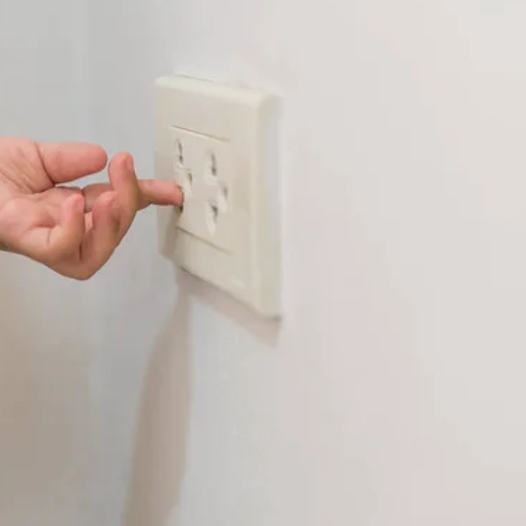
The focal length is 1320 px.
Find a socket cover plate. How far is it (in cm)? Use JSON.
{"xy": [221, 186], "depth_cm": 71.4}
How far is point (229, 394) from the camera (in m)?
0.760
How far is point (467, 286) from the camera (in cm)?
56.8
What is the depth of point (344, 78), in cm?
62.2
